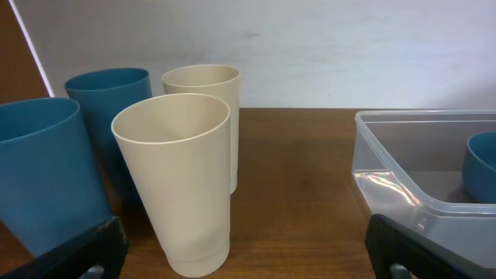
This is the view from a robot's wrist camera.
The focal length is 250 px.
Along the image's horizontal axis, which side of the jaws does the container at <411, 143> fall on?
right

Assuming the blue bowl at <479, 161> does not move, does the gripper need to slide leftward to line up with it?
no

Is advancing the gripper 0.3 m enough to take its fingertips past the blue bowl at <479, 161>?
yes

